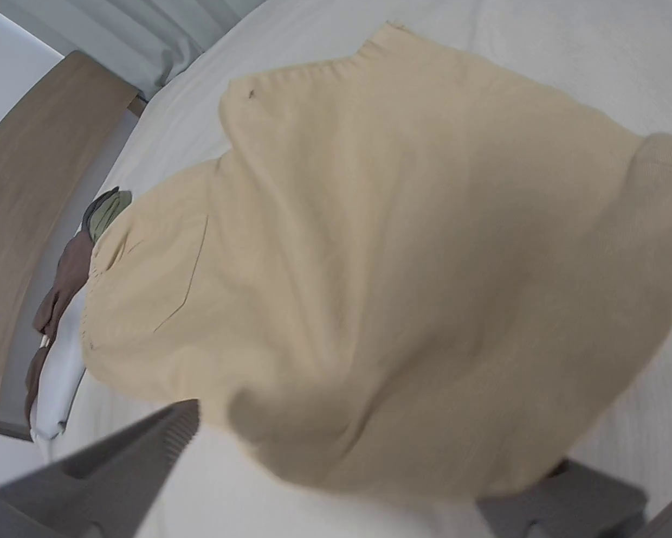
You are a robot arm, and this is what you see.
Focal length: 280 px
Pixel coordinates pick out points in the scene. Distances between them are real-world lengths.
I'm wondering how far the point at (252, 131) is from the point at (99, 300).

About 0.220 m apart.

I need to know: is the point at (56, 214) over 0.34 m from the camera? Return a boolean.

true

How far off is the point at (99, 300) from whoever took this picture?

The camera is 0.220 m from the point at (99, 300).

What's the camera's distance to the point at (344, 172)?

0.151 m.

Between the point at (266, 23) and the point at (252, 131), which is nearer the lens?

Should be the point at (252, 131).

For the point at (256, 144) and the point at (299, 229), which is farther from the camera?

The point at (256, 144) is the farther one.

